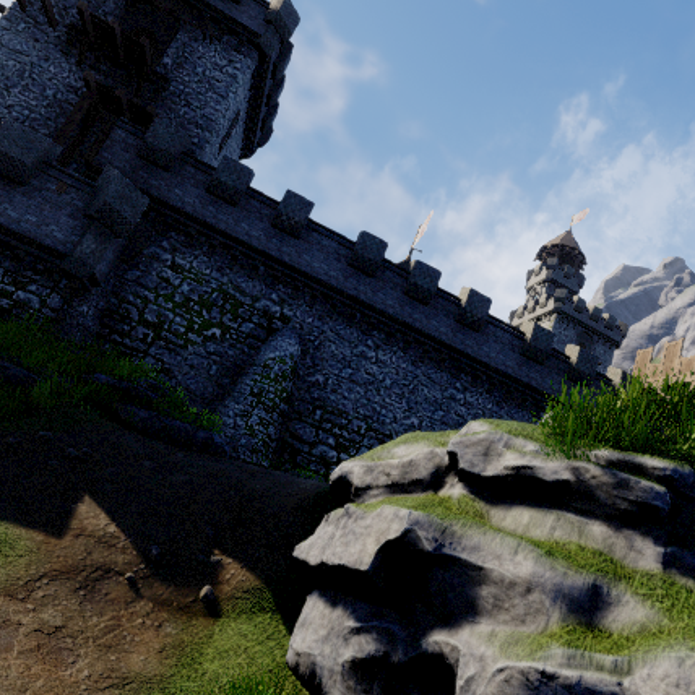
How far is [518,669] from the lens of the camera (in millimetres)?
4523

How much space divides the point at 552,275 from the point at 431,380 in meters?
57.8

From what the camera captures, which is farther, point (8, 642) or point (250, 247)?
point (250, 247)

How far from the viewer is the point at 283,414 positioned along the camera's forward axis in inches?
881

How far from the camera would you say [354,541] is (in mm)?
6504

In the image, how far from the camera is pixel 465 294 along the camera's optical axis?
26.0 meters

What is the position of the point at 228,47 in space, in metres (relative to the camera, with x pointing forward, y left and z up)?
(27.99, 5.93, 15.19)

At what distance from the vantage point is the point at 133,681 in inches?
296

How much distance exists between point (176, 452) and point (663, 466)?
1254 cm

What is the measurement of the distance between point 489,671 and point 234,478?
10.4m

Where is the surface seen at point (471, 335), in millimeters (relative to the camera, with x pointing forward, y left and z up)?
(25792, -6340, 550)

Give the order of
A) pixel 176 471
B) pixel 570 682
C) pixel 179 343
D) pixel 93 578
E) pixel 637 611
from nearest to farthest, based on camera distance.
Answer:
pixel 570 682
pixel 637 611
pixel 93 578
pixel 176 471
pixel 179 343

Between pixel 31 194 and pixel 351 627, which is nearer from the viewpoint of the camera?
pixel 351 627

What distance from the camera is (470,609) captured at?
5.38m

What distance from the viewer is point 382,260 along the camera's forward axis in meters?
25.4

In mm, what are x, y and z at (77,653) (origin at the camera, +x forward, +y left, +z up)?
(7545, 3845, -4413)

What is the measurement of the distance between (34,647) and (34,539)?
2463 millimetres

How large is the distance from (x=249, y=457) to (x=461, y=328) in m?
12.1

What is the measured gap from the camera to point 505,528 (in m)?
6.19

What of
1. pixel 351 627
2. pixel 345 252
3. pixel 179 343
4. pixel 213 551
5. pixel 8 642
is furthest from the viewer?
pixel 345 252

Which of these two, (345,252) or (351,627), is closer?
(351,627)

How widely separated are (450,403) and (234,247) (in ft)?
40.7

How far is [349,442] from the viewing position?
23.5 meters
